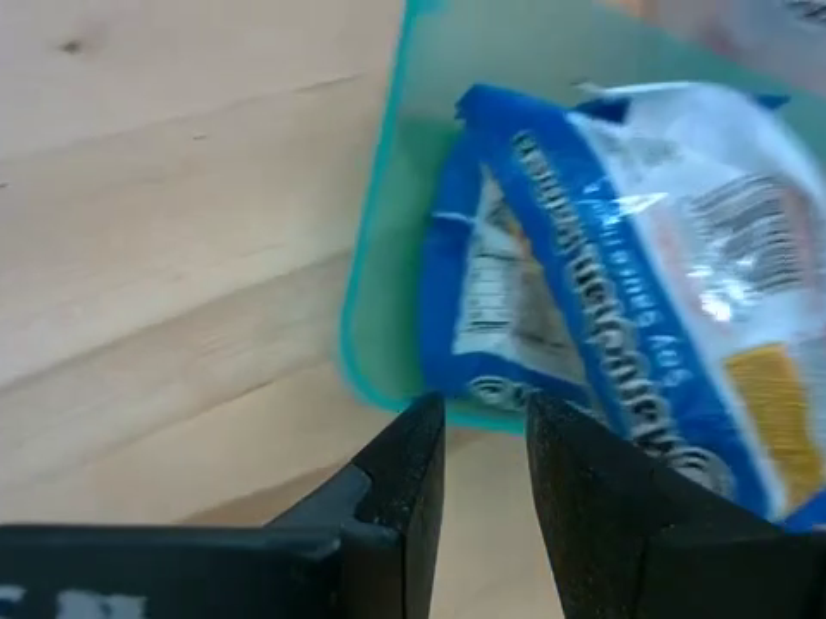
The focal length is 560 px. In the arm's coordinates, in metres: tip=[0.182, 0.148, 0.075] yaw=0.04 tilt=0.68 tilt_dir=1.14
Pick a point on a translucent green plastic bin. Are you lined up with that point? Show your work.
Translucent green plastic bin: pixel (532, 45)
Where the gripper would land if lowered vertically: (378, 429)
Gap right in the picture ≈ 0.060 m
Gap up in the picture ≈ 0.160 m
Picture right, in the arm's axes = (cos(yaw), sin(yaw)) = (cos(0.04), sin(0.04)) = (0.999, 0.040)
Picture up, in the arm's axes = (-sin(yaw), cos(yaw)) = (-0.040, 0.999)
Move = gap right * picture right + gap up * picture up = 0.060 * (0.999, 0.040) + 0.160 * (-0.040, 0.999) = (0.054, 0.162) m
Goal = tip + move = (0.182, 0.148) + (0.054, 0.162) = (0.236, 0.310) m
Length of the move = sqrt(0.054^2 + 0.162^2) = 0.171 m
Lined up (within 0.02 m)? 0.171 >= 0.02, so no
